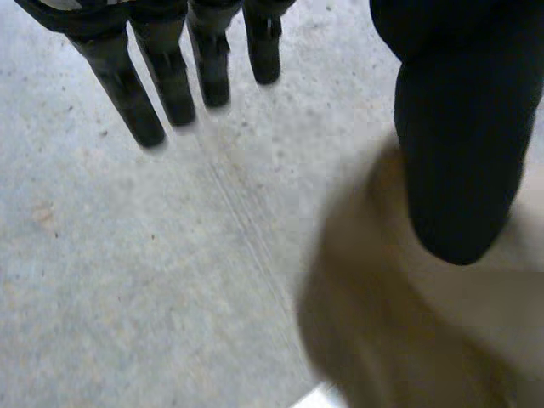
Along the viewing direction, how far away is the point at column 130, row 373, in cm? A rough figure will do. It's 44 cm away.
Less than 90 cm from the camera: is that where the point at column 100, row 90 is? yes
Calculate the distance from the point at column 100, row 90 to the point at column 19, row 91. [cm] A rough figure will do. approx 11 cm
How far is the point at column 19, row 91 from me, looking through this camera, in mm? The camera is 472 mm from the point at column 19, row 91.
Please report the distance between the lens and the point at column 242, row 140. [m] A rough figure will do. I'd estimate 0.56 m.
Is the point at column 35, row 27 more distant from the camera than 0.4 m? yes
